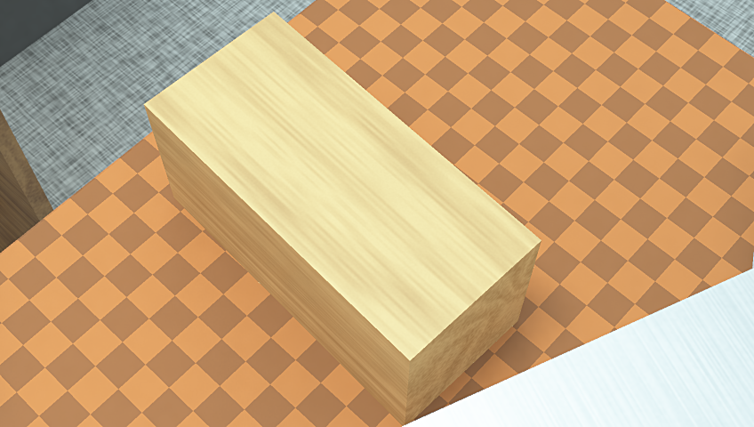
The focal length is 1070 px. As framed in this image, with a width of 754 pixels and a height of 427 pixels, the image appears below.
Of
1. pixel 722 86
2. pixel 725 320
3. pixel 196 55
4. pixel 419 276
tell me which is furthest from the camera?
pixel 196 55

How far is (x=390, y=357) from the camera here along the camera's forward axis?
327 mm

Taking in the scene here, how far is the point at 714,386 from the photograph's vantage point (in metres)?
0.16

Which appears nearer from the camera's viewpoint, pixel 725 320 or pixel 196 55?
pixel 725 320

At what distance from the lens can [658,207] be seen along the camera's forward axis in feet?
1.35

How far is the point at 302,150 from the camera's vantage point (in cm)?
35.0

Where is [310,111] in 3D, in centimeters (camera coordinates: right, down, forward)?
(-2.2, -3.4, 35.8)

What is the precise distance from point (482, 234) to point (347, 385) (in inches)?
3.19

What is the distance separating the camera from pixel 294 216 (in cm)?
33.8

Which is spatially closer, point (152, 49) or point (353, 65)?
point (353, 65)

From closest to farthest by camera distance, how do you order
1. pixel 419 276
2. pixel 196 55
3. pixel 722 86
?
pixel 419 276 < pixel 722 86 < pixel 196 55

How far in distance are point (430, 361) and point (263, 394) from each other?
0.237ft

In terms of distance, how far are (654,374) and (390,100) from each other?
0.930 ft

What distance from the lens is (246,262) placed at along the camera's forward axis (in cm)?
39.1

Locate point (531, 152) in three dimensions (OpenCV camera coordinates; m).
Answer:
(0.061, -0.024, 0.425)

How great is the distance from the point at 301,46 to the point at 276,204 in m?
0.06

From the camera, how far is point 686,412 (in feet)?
0.53

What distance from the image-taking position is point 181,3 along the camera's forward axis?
5.527 ft

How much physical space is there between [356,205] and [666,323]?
180mm

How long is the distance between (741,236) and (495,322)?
11.1 cm

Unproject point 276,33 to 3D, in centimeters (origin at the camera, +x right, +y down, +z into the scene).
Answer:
(-3.5, -6.3, 37.4)

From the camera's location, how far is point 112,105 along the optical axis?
158.8 cm
